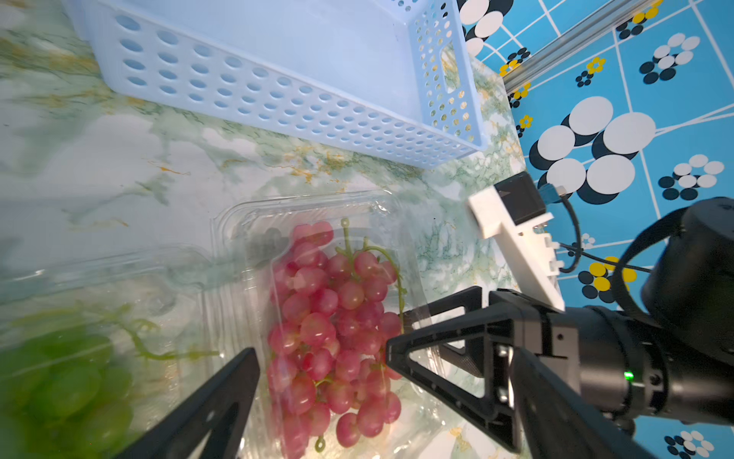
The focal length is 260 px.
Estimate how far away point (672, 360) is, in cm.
13.8
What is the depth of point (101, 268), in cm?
14.5
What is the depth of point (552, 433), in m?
0.072
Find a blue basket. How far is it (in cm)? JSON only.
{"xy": [330, 72], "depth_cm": 28.9}
